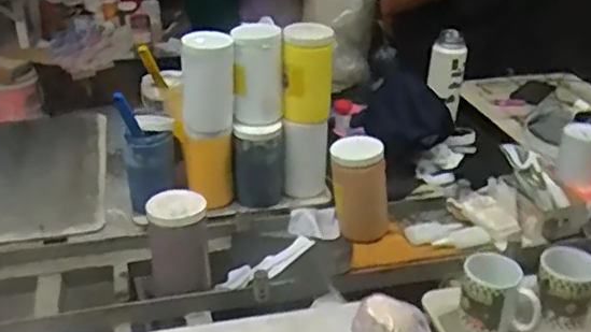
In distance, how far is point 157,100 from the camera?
5.147 feet

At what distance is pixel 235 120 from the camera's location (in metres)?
1.267

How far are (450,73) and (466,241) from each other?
473mm

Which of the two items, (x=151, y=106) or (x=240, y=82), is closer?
(x=240, y=82)

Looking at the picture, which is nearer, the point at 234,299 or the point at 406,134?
the point at 234,299

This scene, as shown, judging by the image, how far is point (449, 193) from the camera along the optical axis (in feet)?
4.454

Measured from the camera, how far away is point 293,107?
124.6 centimetres

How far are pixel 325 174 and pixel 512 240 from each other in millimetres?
366

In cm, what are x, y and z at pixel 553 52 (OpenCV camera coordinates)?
(94.5, -41.8, 244.4)

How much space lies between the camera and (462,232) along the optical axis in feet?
4.058

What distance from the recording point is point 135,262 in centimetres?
119.9

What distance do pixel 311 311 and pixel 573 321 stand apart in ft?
1.310

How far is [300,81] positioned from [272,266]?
0.345 meters

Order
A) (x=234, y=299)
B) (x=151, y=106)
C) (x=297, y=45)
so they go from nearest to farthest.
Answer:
1. (x=234, y=299)
2. (x=297, y=45)
3. (x=151, y=106)

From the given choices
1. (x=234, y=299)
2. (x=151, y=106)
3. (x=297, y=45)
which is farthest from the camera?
(x=151, y=106)

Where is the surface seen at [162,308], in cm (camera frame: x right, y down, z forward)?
(-21.3, 22.8, 105.3)

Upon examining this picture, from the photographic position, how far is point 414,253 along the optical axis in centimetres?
121.6

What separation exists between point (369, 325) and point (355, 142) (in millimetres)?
570

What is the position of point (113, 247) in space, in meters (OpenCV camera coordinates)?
(-0.326, 0.146, 1.179)

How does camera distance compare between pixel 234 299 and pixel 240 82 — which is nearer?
pixel 234 299

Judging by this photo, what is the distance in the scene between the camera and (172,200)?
1.043 m

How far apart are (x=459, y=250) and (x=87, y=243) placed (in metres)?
0.670

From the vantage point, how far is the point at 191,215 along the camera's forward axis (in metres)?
1.010
